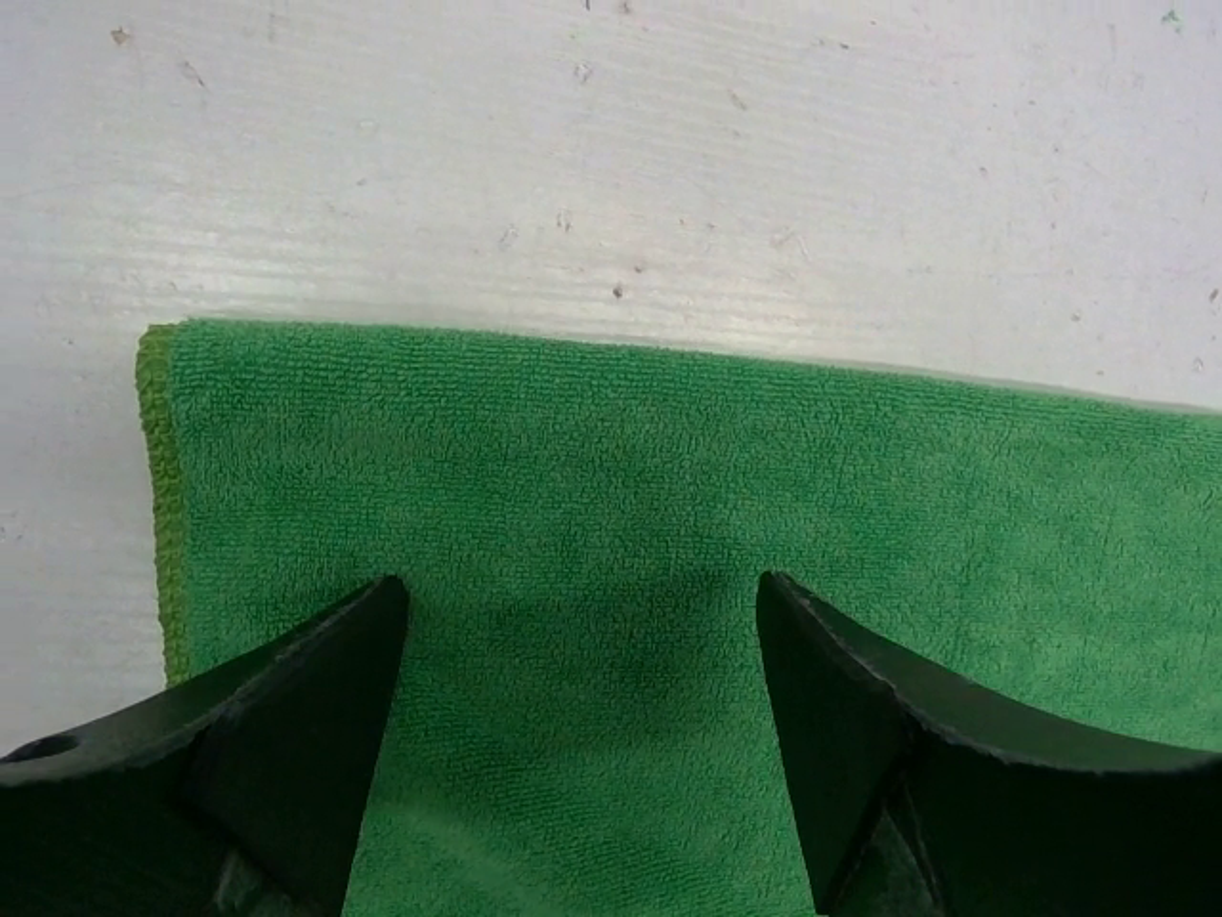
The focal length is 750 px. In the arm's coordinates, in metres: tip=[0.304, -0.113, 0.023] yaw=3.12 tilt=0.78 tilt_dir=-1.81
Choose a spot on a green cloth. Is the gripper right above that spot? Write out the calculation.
Green cloth: at (579, 505)
Spot straight below the gripper: (573, 575)
Error right in the picture ≈ 0.001 m
Error up in the picture ≈ 0.015 m
Picture right, in the arm's axes = (cos(yaw), sin(yaw)) = (cos(3.12), sin(3.12)) = (-1.000, 0.022)
Picture up, in the arm's axes = (-sin(yaw), cos(yaw)) = (-0.022, -1.000)
Move = error right * picture right + error up * picture up = 0.001 * (-1.000, 0.022) + 0.015 * (-0.022, -1.000) = (-0.001, -0.015) m
Target = tip + move = (0.304, -0.113) + (-0.001, -0.015) = (0.303, -0.128) m
Distance to move = sqrt((-0.001)^2 + (-0.015)^2) = 0.015 m
Lined up (within 0.02 m)? 0.015 < 0.02, so yes
